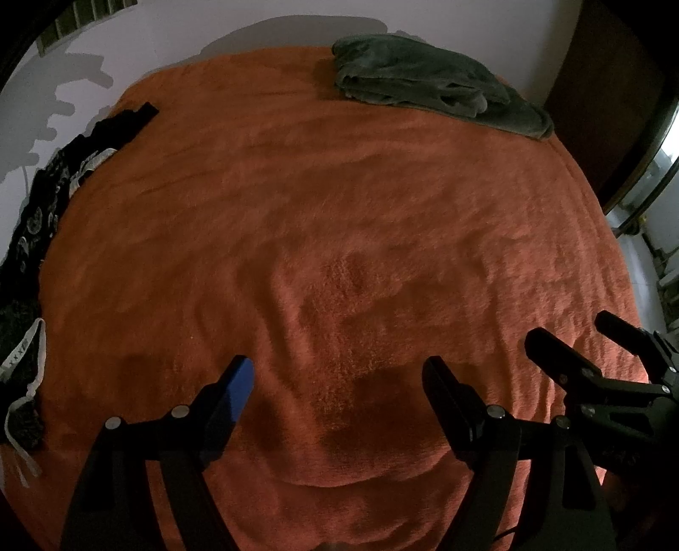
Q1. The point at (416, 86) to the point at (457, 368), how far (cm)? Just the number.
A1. 49.2

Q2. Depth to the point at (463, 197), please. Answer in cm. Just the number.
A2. 32.9

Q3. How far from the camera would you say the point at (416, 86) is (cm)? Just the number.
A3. 37.9

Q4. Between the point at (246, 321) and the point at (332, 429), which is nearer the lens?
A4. point at (332, 429)

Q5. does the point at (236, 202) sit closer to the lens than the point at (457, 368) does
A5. No.

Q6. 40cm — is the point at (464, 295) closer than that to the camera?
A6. Yes.

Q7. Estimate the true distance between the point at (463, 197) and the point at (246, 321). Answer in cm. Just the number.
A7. 32.6

